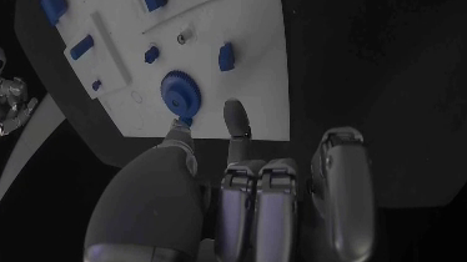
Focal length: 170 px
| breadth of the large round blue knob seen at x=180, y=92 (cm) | 5.9 |
